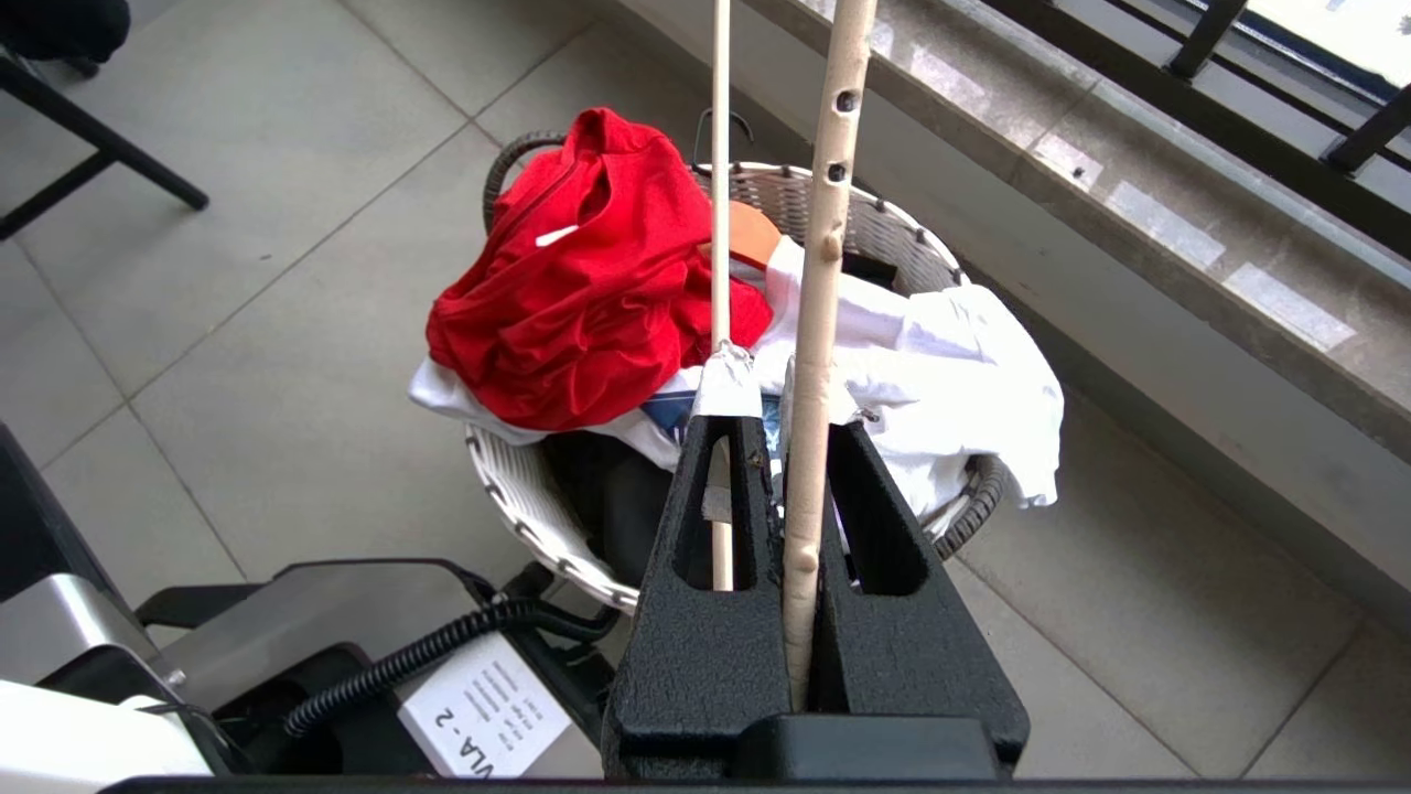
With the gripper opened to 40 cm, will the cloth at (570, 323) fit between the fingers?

yes

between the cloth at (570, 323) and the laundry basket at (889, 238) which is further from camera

the laundry basket

